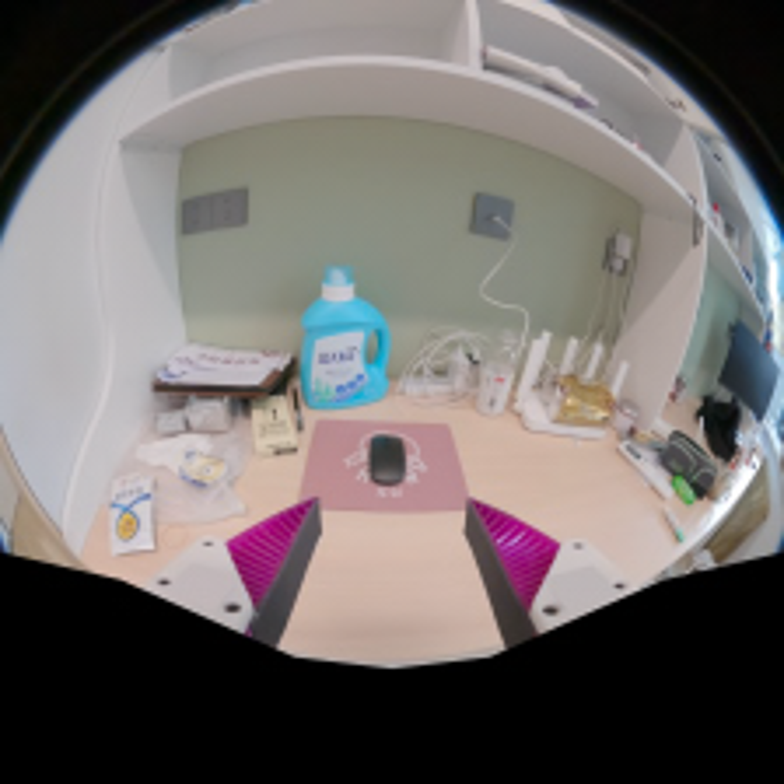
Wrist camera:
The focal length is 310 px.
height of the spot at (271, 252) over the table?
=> 29.6 cm
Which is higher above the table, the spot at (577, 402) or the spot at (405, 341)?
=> the spot at (405, 341)
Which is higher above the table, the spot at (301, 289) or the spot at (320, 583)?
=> the spot at (301, 289)
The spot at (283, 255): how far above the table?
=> 28.8 cm
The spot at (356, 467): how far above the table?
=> 0.0 cm
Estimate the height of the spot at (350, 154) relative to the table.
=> 50.9 cm
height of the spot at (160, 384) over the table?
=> 8.7 cm
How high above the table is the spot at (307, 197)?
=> 41.3 cm
